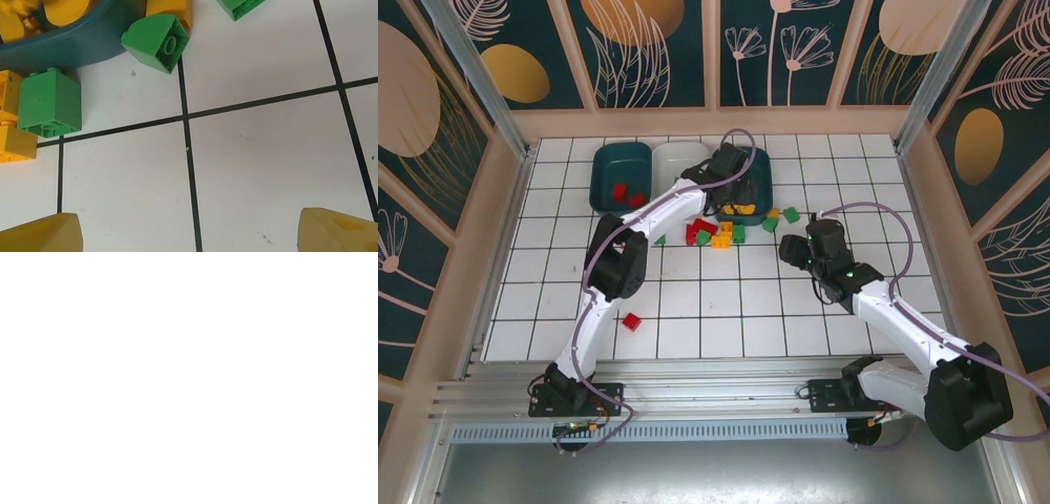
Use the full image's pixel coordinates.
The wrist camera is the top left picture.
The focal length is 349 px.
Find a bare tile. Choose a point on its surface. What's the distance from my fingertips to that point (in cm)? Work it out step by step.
Where the fingertips would meet: pixel (187, 230), depth ≈ 9.3 cm
Bare tile: pixel (269, 168), depth ≈ 21.0 cm
Forward = object depth − fingertip depth = 21.0 − 9.3 = 11.7 cm
Right of the fingertips ≈ 5.1 cm
Down from the fingertips ≈ 0.6 cm
Total distance = √(forward² + right² + down²) = √(11.7² + 5.1² + 0.6²) = 12.8 cm
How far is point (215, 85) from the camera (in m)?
0.24
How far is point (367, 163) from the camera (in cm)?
19.4
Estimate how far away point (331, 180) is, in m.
0.20
